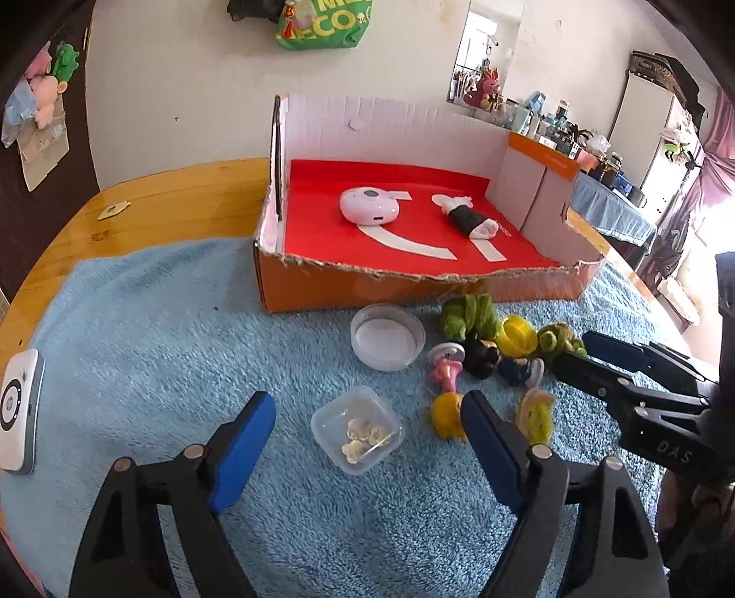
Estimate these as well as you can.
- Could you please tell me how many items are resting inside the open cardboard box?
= Two items
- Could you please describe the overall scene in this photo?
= A wooden table is partly covered by a fluffy cloth, with an open cardboard box near the back and a cluster of small toy-like items and plastic containers in front of it. Gripper jaws reach in from the bottom edge, and another dark gripper-like device is at the right. The background shows a room with a cluttered surface, a cabinet and a curtain.
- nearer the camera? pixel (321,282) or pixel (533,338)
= pixel (321,282)
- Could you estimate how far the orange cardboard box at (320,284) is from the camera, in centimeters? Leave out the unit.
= 14.2
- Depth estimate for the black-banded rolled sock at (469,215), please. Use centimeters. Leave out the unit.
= 25.3
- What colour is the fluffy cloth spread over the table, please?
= The fluffy cloth is light blue.
